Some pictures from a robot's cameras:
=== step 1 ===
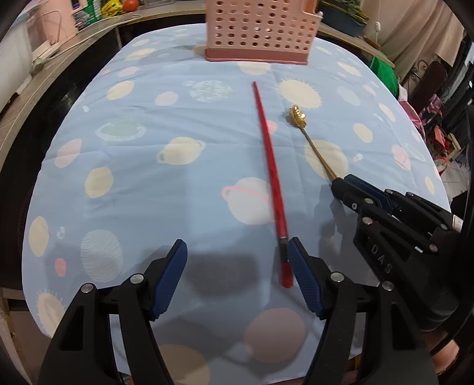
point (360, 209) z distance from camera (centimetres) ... 11.8
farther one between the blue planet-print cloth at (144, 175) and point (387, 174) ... point (387, 174)
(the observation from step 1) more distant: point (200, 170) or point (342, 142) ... point (342, 142)
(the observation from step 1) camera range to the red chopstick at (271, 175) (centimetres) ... 16.2
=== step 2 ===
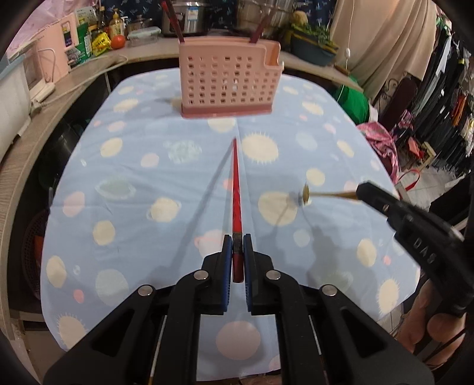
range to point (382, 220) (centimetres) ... 25.2
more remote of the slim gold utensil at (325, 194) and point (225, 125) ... point (225, 125)
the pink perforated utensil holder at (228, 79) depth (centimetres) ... 26.5
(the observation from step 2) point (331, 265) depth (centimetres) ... 20.4
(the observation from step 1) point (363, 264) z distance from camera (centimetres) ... 13.5
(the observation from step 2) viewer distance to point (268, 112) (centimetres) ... 35.1
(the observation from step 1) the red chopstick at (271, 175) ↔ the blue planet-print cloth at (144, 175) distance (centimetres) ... 11.4
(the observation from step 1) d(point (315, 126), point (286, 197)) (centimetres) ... 10.5
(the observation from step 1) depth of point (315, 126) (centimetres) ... 19.8
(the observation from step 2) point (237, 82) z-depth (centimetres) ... 27.4
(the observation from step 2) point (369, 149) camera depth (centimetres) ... 36.4
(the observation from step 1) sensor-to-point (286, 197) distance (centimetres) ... 15.6
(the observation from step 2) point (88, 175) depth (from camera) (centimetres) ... 22.0
